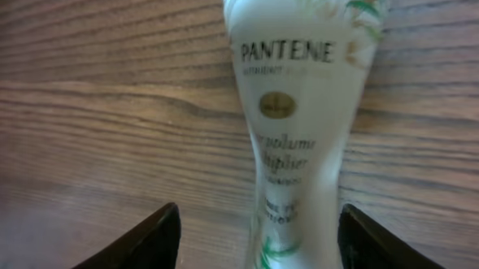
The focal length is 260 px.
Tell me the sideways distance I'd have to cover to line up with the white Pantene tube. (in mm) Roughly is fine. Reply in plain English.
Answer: The left/right gap between the gripper fingers and the white Pantene tube measures 14 millimetres right.
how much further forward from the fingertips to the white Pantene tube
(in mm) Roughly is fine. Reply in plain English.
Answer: The fingertips would draw even with the white Pantene tube after a forward move of 14 millimetres.
